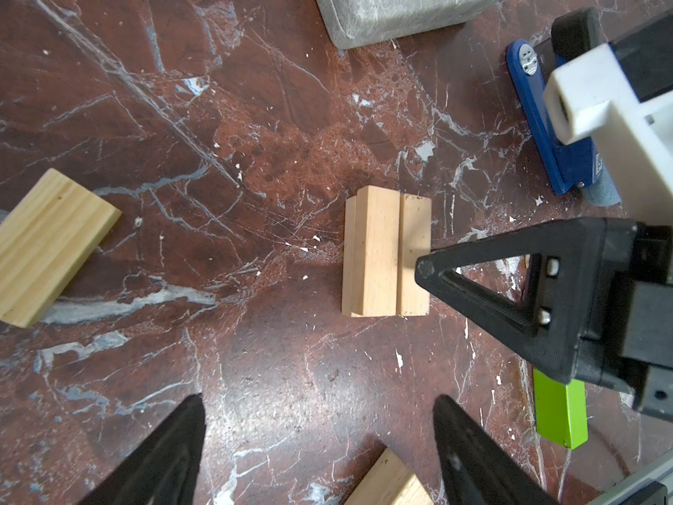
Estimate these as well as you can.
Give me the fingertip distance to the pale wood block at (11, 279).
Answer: about 14.0cm
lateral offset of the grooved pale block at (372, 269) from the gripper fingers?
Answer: right by 3.3cm
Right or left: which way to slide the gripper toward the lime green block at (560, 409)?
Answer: right
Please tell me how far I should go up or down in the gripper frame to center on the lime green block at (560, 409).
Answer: down by 15.0cm
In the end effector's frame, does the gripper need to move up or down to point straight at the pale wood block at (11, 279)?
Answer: up
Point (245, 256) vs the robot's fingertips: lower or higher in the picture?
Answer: higher
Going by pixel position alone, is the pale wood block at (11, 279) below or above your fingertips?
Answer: above
